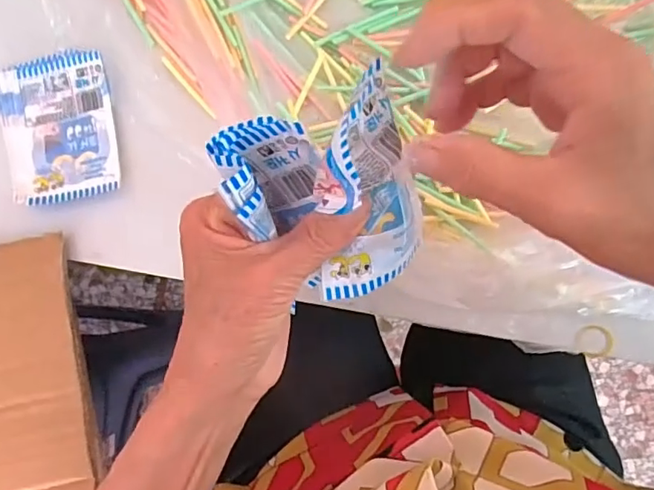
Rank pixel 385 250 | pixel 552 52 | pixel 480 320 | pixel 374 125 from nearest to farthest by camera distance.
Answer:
1. pixel 552 52
2. pixel 374 125
3. pixel 385 250
4. pixel 480 320

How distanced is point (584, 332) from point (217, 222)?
0.252 meters

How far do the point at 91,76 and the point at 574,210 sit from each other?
343mm

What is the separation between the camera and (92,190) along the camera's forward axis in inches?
14.81

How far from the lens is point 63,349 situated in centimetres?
35.7

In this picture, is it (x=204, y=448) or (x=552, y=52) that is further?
(x=204, y=448)

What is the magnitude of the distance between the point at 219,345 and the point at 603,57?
0.585 feet

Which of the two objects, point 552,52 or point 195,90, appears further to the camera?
point 195,90

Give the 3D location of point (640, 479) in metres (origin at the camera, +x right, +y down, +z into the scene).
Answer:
(0.560, 0.418, 0.961)

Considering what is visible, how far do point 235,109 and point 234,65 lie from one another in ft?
0.110

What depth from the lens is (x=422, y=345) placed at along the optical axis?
56.4 centimetres

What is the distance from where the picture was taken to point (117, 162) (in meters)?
0.379

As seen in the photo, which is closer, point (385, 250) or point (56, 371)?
point (385, 250)

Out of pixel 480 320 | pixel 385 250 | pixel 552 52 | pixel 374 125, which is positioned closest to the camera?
pixel 552 52

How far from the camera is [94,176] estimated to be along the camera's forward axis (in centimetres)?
37.8

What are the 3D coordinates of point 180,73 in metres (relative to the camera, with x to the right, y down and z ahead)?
(-0.104, -0.122, 0.383)

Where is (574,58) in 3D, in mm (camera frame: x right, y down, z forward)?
(78, -59, 170)

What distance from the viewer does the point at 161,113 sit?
0.374 m

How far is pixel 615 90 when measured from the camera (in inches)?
6.59

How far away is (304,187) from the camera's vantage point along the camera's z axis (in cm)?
23.9

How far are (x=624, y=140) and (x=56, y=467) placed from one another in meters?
0.368

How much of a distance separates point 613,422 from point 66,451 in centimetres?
95.0

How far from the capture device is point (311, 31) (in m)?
0.384
